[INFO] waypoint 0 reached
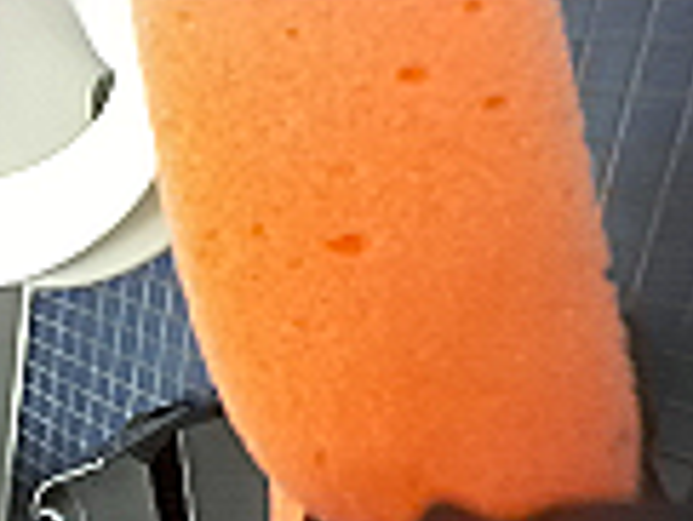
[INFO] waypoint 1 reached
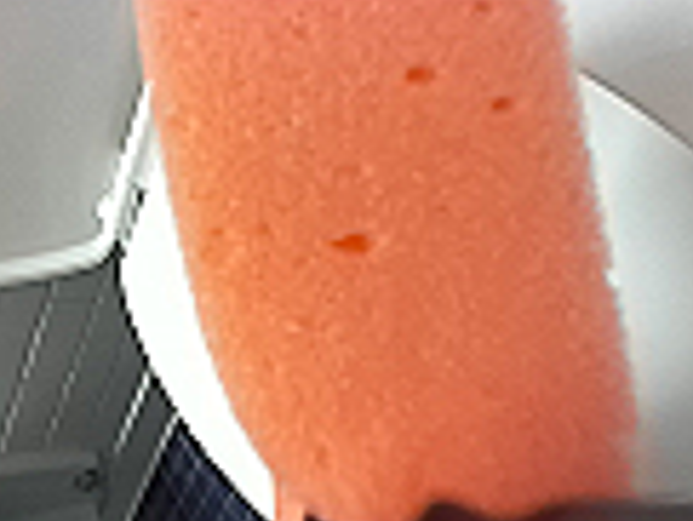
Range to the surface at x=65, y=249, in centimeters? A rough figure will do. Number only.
39
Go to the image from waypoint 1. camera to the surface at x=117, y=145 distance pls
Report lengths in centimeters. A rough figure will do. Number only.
39
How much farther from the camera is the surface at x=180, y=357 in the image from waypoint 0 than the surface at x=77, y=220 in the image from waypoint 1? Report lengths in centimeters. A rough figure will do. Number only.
41
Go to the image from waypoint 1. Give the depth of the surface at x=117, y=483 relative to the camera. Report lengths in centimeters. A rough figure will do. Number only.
104
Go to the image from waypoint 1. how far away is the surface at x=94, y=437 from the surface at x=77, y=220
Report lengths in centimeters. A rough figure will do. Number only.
75
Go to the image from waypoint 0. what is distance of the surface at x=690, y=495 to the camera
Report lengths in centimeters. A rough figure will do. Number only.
56
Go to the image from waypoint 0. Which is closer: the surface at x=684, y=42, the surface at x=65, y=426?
surface at x=684, y=42
